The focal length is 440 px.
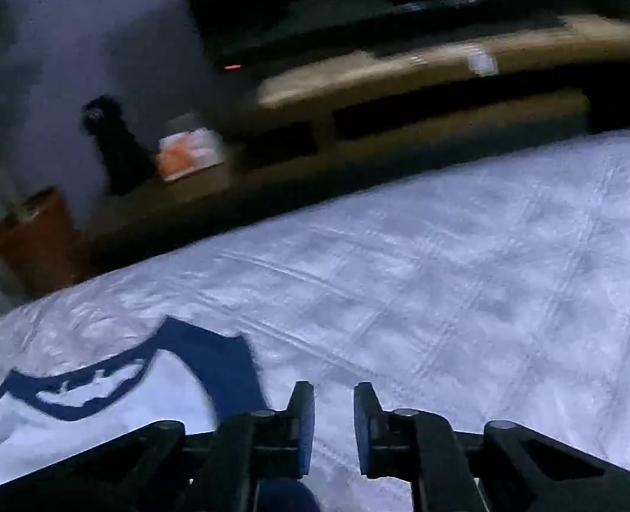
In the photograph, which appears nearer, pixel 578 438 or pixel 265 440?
pixel 265 440

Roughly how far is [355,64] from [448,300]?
0.56m

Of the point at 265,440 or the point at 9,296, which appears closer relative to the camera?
the point at 265,440

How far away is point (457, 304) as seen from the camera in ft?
0.72

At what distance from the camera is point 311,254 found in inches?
11.54

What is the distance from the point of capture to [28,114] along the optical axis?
981 mm

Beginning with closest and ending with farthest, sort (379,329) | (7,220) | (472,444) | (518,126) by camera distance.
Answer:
(472,444), (379,329), (518,126), (7,220)

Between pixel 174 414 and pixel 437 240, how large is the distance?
0.606 ft

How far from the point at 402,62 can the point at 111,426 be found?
62.6cm

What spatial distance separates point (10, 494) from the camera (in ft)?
0.17

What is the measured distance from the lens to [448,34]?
67.6 cm

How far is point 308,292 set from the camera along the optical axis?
264 millimetres

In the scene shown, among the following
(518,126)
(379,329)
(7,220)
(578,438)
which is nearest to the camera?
(578,438)

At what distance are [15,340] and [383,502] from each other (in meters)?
0.37

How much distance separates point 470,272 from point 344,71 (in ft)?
1.71

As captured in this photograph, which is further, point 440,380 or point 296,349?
point 296,349

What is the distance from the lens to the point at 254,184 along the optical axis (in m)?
0.72

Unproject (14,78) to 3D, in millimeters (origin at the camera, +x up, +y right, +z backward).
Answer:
(501, -816, -918)

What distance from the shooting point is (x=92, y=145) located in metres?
1.05

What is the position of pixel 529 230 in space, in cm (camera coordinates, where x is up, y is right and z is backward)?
(1.8, 13.2, -24.8)

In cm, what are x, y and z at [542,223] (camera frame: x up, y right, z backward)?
(2.3, 14.2, -24.9)

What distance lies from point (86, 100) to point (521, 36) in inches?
39.53

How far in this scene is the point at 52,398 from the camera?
25.8 cm
